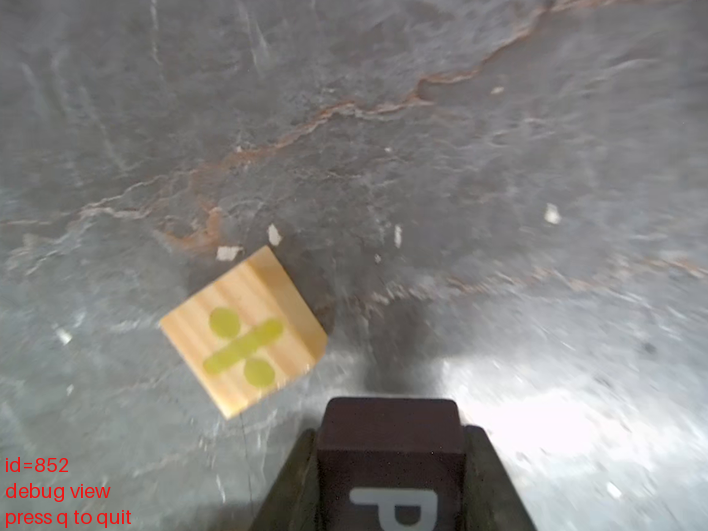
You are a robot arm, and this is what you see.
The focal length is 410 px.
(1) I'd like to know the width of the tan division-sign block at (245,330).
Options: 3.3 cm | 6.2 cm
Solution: 3.3 cm
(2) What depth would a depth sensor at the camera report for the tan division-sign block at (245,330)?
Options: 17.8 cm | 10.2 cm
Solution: 10.2 cm
